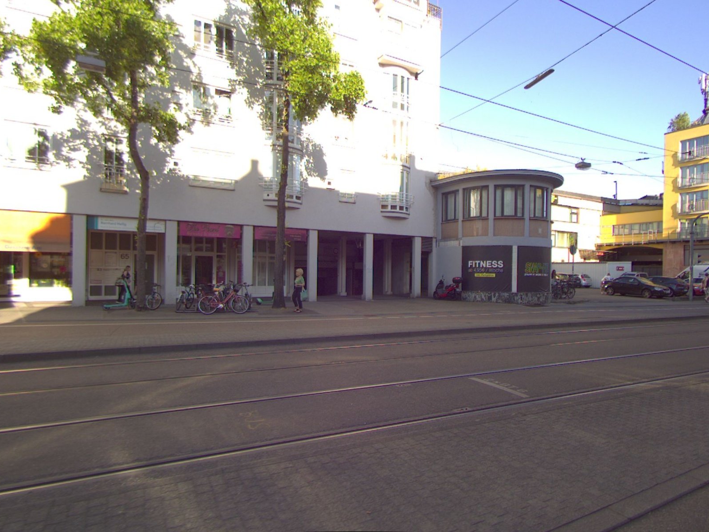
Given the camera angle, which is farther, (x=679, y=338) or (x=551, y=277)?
(x=551, y=277)

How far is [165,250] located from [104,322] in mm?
6982

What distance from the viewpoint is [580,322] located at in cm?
1345

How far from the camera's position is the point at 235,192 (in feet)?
65.6

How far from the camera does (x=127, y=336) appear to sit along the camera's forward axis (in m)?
8.82

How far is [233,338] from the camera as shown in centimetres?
899

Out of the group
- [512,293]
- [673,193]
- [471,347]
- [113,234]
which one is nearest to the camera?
[471,347]

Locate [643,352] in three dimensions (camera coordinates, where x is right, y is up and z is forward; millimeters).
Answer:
(5719, -1647, 8560)

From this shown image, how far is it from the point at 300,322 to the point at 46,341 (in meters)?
5.85

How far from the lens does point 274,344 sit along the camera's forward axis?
29.2ft

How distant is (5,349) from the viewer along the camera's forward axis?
732 centimetres

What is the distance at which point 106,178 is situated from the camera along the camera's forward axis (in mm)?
18105

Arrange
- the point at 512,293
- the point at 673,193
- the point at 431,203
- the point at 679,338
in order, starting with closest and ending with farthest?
the point at 679,338 → the point at 512,293 → the point at 431,203 → the point at 673,193

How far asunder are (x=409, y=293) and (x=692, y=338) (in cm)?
1557

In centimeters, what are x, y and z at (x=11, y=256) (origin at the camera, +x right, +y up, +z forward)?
(-1662, 46, 2132)

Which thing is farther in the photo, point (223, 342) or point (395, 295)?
point (395, 295)

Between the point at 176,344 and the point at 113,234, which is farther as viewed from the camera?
the point at 113,234

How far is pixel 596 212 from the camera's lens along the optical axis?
5586 centimetres

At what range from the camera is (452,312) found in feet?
51.7

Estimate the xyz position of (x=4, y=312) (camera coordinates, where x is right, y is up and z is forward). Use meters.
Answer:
(-11.35, -1.45, 14.28)

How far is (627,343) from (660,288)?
81.8 feet

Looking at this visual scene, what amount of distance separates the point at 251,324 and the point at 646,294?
28.6 meters

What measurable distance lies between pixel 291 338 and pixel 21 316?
32.9ft
